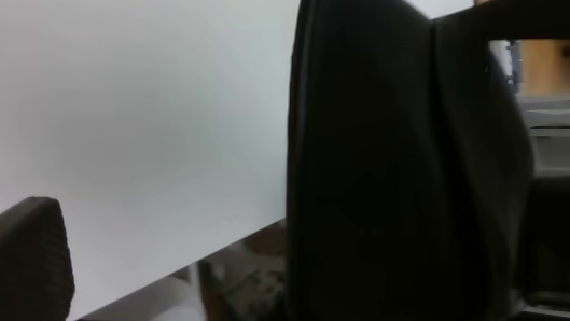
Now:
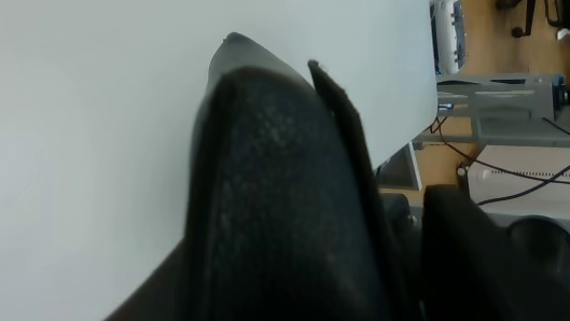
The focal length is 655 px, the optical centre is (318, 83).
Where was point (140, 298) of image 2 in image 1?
on the gripper
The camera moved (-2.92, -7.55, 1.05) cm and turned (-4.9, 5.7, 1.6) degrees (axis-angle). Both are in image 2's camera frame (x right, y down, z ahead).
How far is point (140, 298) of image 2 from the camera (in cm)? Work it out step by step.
Match in image 1: it moves with the camera, so can't triangulate
Depth by eye ≈ 8.3 cm
